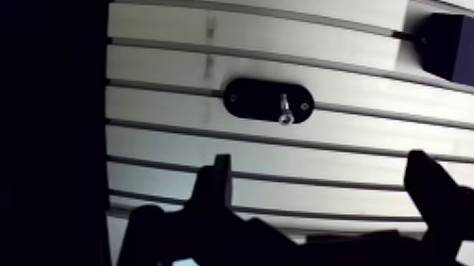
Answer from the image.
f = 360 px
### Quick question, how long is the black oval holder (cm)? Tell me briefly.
Probably 10.7 centimetres.

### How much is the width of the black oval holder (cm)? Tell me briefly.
Somewhere near 4.6 centimetres.

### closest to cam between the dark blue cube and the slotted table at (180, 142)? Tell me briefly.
Closer: the dark blue cube

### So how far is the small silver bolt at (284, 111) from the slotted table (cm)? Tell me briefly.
Estimated: 14.0 centimetres.

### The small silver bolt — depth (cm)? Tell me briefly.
Estimated at 37.7 centimetres.

